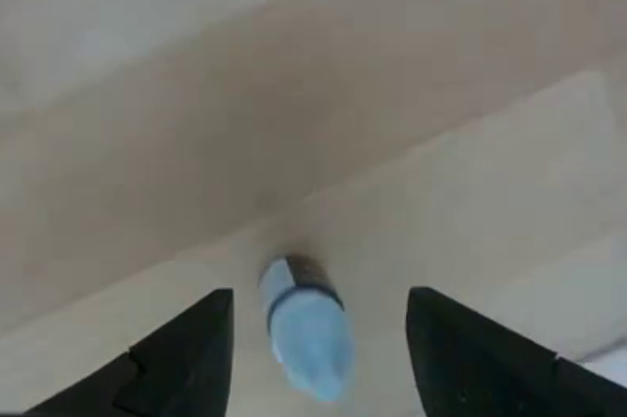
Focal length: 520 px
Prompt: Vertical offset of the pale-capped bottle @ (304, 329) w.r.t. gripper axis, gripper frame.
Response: Down by 1.5cm.

